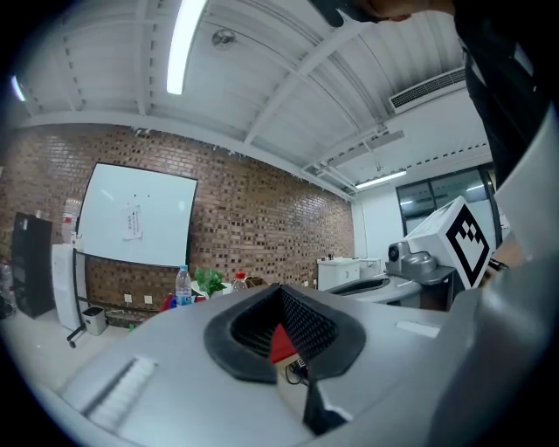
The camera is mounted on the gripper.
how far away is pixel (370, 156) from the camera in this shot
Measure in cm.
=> 245.1 centimetres.
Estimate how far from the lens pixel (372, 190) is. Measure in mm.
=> Depth: 3536 millimetres.
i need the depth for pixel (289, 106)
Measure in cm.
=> Looks like 154.0 centimetres.
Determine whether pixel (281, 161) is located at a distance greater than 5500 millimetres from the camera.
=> No
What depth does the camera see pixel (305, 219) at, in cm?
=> Looks like 259.4 centimetres.
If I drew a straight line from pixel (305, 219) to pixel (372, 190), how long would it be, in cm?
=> Somewhere around 269.5 centimetres.
